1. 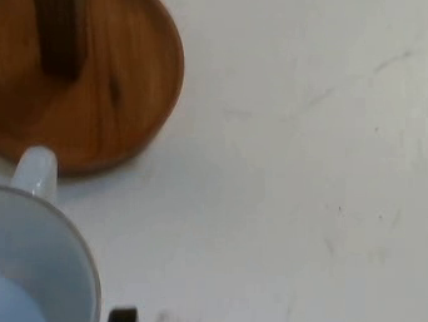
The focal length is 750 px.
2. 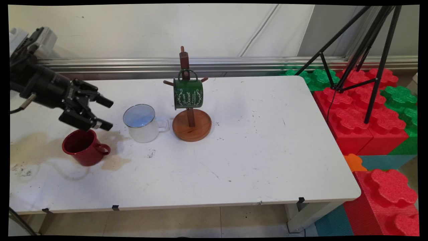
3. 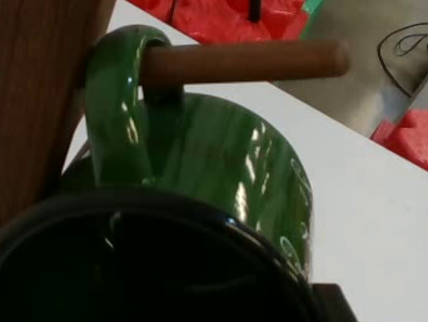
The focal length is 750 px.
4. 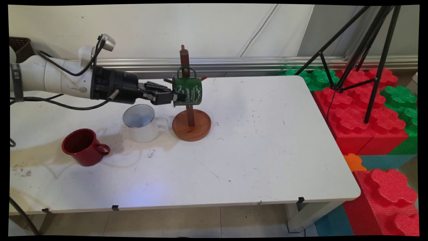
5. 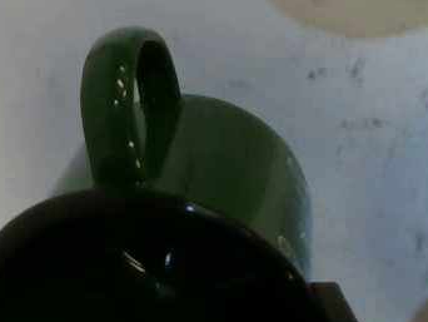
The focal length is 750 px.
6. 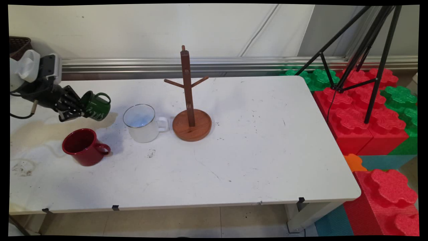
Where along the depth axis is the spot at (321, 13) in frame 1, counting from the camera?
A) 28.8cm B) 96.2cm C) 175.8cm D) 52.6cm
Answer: D
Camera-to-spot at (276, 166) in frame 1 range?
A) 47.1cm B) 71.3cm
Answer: A
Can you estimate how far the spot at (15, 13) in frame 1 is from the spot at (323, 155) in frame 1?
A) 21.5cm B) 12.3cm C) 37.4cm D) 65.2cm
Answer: A
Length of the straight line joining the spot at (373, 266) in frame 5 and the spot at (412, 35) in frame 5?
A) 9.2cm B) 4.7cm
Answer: A
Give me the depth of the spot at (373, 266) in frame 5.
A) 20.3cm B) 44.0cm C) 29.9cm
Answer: C
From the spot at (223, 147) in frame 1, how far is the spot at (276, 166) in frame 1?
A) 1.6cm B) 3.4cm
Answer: B
